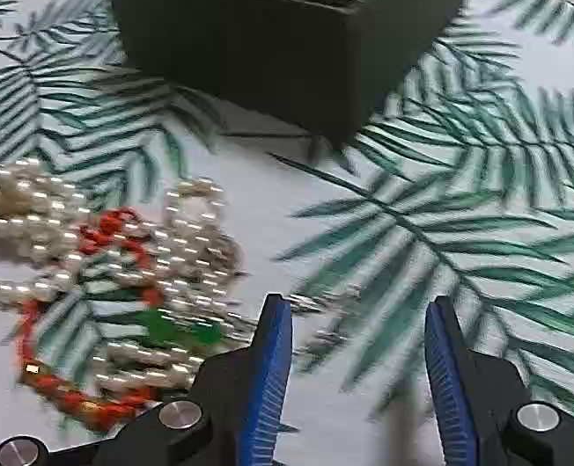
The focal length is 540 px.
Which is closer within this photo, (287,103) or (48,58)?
(287,103)

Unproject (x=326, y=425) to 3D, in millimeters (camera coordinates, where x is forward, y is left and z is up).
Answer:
(135, -9, -50)

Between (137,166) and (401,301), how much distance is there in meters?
0.112

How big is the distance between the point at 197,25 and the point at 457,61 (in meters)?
0.117

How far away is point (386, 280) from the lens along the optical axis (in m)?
0.162

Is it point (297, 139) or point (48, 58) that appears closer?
point (297, 139)

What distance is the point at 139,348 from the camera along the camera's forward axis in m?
0.149

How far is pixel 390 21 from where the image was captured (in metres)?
0.181

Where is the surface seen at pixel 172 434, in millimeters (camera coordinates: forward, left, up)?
(78, 18, -31)

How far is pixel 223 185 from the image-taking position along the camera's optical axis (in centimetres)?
19.3

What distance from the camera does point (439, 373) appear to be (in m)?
0.099

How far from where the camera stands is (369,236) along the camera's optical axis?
0.172 meters

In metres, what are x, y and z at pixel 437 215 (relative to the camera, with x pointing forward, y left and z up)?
(0.175, -0.050, 0.005)

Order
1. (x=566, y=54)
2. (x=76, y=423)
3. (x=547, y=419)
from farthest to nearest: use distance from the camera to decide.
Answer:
1. (x=566, y=54)
2. (x=76, y=423)
3. (x=547, y=419)

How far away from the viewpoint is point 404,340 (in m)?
0.148

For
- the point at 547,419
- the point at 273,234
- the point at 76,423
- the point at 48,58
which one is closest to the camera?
the point at 547,419

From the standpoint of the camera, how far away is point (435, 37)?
232mm

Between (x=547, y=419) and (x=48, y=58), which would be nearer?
(x=547, y=419)

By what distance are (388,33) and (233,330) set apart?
11.7 centimetres

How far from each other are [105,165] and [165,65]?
0.187 feet

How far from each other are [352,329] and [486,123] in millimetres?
105

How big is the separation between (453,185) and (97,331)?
5.04 inches

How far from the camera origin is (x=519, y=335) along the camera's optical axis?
5.66 inches
